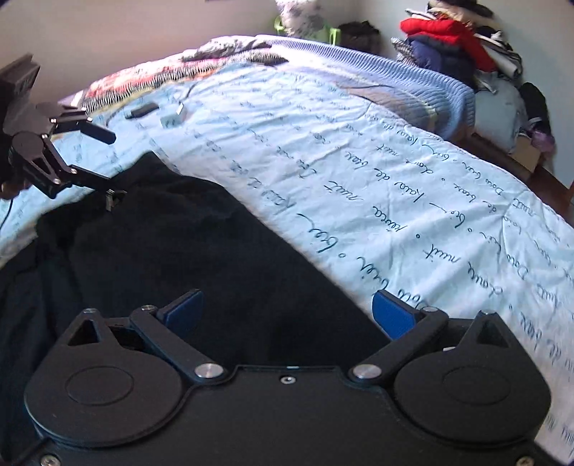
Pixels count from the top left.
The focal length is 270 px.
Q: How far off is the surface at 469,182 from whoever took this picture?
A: 28.6 cm
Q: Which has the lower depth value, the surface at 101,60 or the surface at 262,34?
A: the surface at 101,60
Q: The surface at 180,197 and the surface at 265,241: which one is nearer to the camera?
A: the surface at 265,241
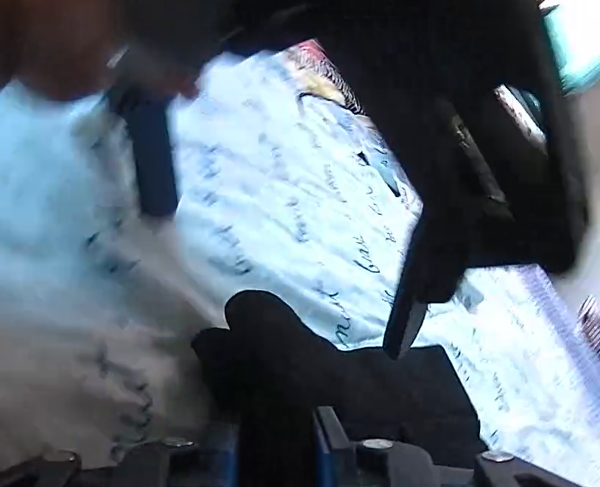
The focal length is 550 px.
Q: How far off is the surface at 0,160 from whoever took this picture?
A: 17.8 cm
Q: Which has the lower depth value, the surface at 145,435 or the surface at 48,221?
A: the surface at 145,435
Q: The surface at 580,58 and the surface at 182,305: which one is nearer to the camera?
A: the surface at 182,305
